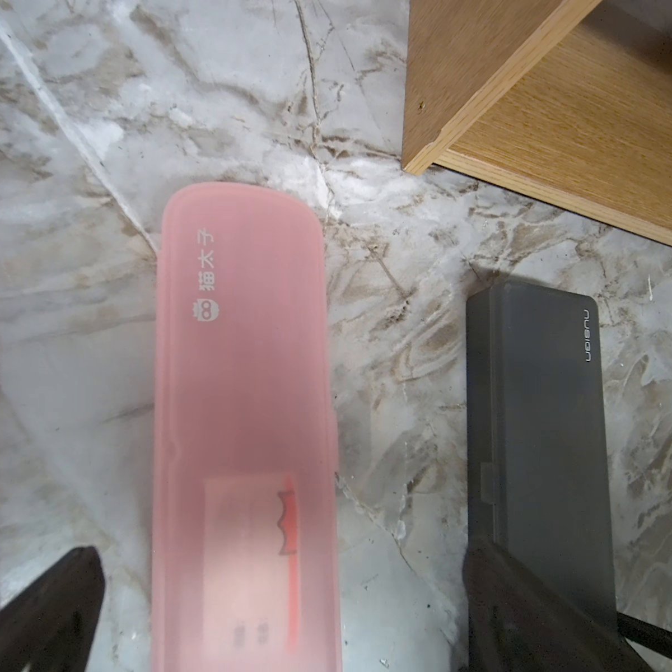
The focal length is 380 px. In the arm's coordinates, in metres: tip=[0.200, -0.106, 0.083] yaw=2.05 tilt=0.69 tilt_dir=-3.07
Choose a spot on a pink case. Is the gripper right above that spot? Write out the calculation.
Pink case: pixel (247, 444)
Where the gripper would land: (238, 509)
Error right in the image: about 0.003 m
Error up in the image: about 0.023 m
Image right, in the arm's axes = (cos(yaw), sin(yaw)) = (cos(2.05), sin(2.05)) = (-0.461, 0.887)
Image up, in the arm's axes = (-sin(yaw), cos(yaw)) = (-0.887, -0.461)
Move = error right * image right + error up * image up = 0.003 * (-0.461, 0.887) + 0.023 * (-0.887, -0.461) = (-0.022, -0.008) m
Goal = tip + move = (0.200, -0.106) + (-0.022, -0.008) = (0.178, -0.114) m
Distance to move = sqrt((-0.022)^2 + (-0.008)^2) = 0.023 m
Lined up (within 0.02 m)? 0.023 >= 0.02, so no
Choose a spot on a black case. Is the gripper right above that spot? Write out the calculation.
Black case: pixel (538, 439)
Where the gripper would land: (238, 509)
Error right in the image: about 0.148 m
Error up in the image: about 0.022 m
Image right, in the arm's axes = (cos(yaw), sin(yaw)) = (cos(2.05), sin(2.05)) = (-0.461, 0.887)
Image up, in the arm's axes = (-sin(yaw), cos(yaw)) = (-0.887, -0.461)
Move = error right * image right + error up * image up = 0.148 * (-0.461, 0.887) + 0.022 * (-0.887, -0.461) = (-0.088, 0.121) m
Goal = tip + move = (0.200, -0.106) + (-0.088, 0.121) = (0.112, 0.015) m
Distance to move = sqrt((-0.088)^2 + 0.121^2) = 0.150 m
Lined up (within 0.02 m)? 0.150 >= 0.02, so no
